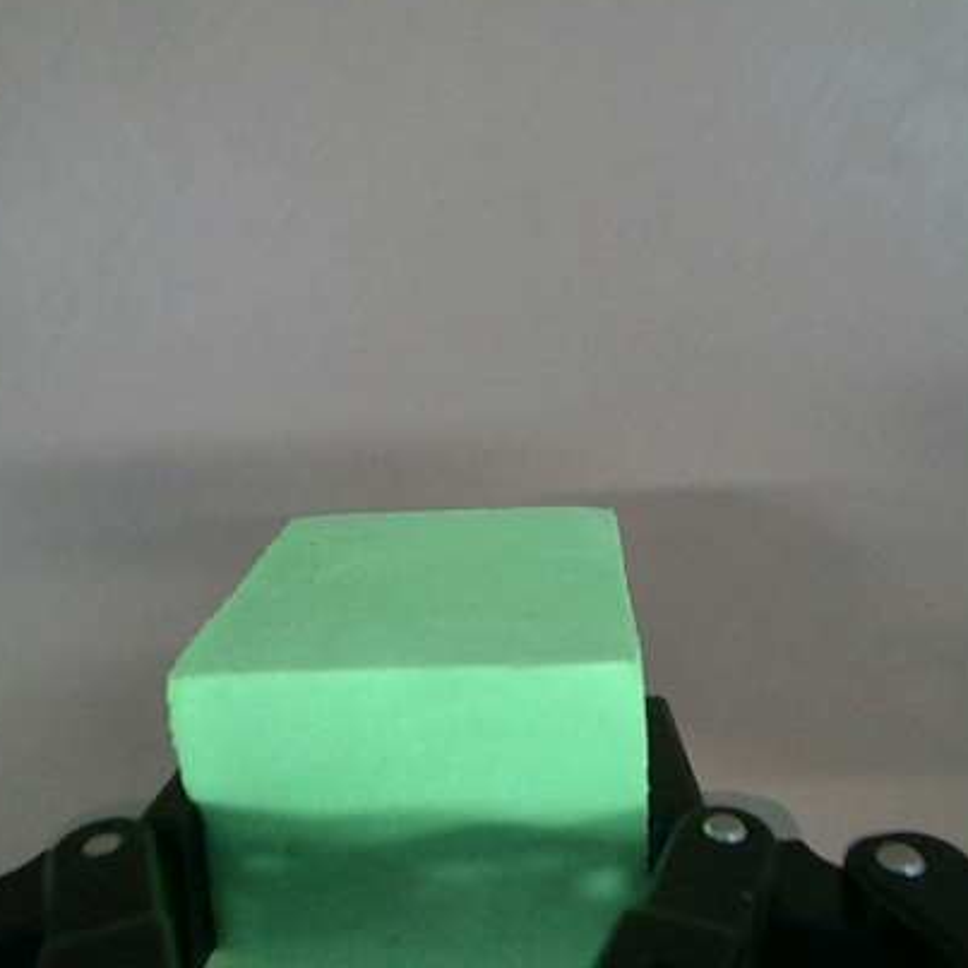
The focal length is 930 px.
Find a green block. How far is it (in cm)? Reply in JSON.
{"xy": [409, 709], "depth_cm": 11.1}
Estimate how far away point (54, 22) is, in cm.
23.9
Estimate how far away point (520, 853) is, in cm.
11.5
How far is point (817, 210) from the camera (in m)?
0.225
